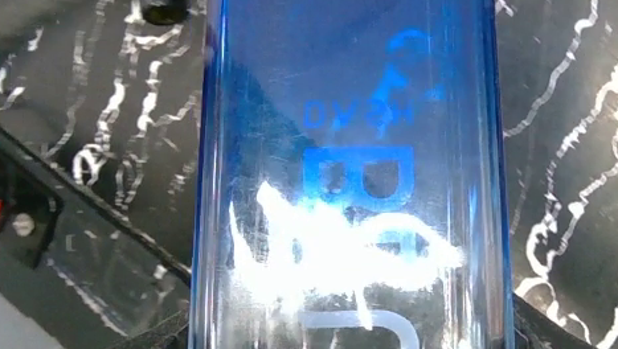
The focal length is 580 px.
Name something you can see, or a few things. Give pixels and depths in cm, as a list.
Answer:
- bottle (355, 173): 10.9 cm

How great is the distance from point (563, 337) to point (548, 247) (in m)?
0.218

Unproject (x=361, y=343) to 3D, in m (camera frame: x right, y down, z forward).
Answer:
(0.009, 0.030, 0.099)

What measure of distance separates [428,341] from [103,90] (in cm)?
43.4

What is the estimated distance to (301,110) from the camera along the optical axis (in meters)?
0.114

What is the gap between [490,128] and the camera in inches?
4.29

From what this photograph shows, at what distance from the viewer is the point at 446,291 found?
0.327 ft

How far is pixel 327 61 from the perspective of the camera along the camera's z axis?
116 millimetres

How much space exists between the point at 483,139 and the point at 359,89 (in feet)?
0.085

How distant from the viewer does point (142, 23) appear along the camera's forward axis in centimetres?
46.1

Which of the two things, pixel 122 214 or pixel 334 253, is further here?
pixel 122 214

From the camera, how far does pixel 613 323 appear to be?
0.913ft

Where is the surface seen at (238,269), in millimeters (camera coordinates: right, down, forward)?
(-13, 17, 107)

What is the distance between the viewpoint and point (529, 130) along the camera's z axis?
12.08 inches

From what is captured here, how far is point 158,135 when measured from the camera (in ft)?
1.476

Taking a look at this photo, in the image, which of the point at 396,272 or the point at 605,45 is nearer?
the point at 396,272

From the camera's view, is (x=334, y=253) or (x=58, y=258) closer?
(x=334, y=253)

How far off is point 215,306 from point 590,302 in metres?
0.249
